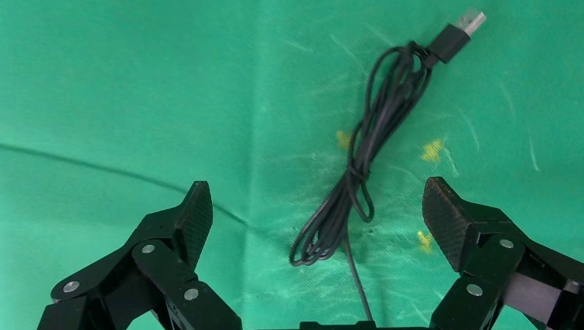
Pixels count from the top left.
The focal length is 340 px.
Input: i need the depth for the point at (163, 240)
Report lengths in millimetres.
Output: Maybe 105 millimetres.
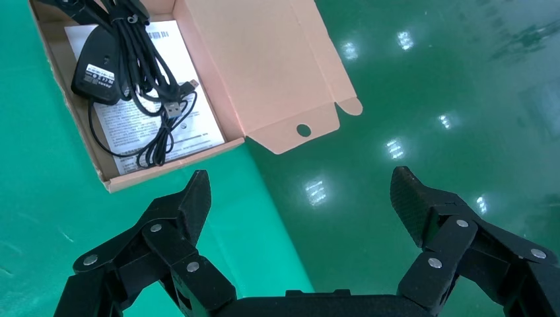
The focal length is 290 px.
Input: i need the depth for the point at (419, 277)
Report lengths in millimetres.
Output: Maybe 76 millimetres.
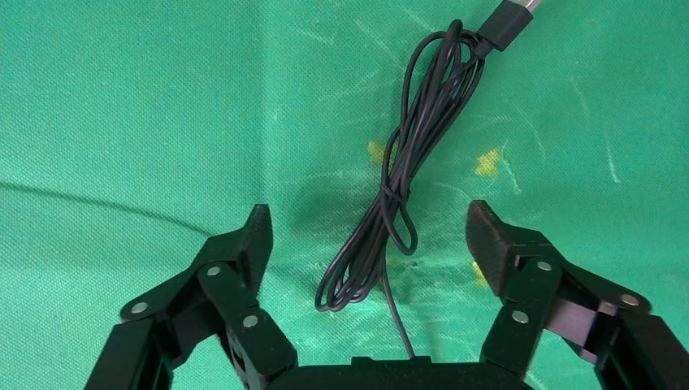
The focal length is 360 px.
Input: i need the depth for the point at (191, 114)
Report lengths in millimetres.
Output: Maybe 160 millimetres.
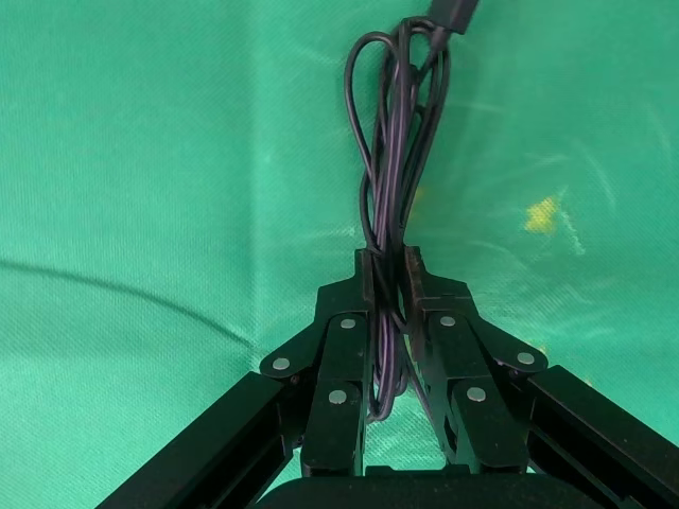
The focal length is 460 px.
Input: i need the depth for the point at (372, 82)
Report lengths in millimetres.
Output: Maybe 169 millimetres.
